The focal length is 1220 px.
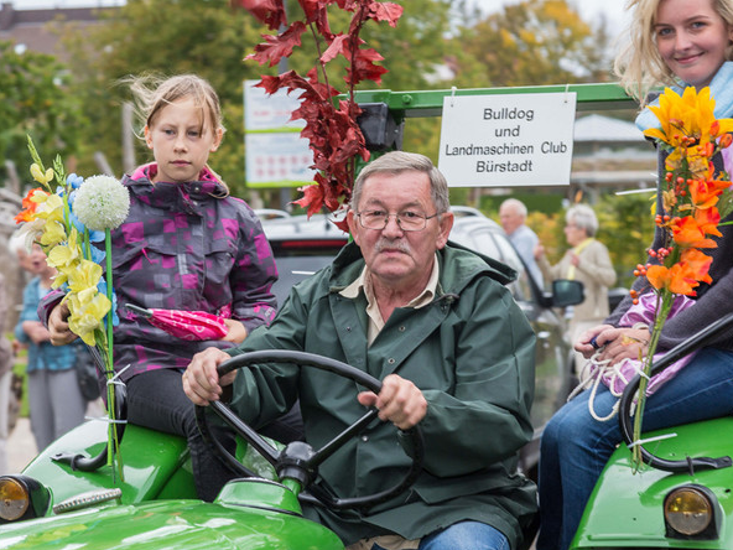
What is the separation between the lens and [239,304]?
448 centimetres

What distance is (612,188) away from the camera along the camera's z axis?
32900 millimetres

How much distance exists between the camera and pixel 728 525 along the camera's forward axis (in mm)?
2934

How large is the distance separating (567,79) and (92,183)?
138 ft

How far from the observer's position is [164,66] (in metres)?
25.0

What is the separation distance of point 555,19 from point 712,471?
44820 millimetres

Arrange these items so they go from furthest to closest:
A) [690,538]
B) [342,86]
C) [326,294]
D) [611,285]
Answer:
[342,86], [611,285], [326,294], [690,538]

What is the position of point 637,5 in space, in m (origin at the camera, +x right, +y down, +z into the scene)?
(0.85, -0.85, 3.82)

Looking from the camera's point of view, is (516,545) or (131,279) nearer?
(516,545)

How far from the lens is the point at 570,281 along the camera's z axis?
7.53 metres

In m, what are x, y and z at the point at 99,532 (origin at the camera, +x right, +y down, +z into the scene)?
(-0.58, 0.56, 2.65)

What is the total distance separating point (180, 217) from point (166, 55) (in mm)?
21216

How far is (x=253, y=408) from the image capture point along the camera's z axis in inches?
136

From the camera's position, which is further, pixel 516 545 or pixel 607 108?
pixel 607 108

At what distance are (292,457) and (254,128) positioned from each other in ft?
34.2

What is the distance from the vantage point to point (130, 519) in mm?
2776

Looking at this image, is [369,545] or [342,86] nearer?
[369,545]

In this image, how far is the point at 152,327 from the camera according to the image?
4.12 m

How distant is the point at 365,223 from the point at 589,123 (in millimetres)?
13798

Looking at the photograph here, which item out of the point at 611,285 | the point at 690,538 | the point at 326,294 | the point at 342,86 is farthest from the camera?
the point at 342,86

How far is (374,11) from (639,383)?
158cm

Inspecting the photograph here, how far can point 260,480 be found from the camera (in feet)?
10.1

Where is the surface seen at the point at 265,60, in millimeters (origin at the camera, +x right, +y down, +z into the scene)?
(-335, -714, 4040)
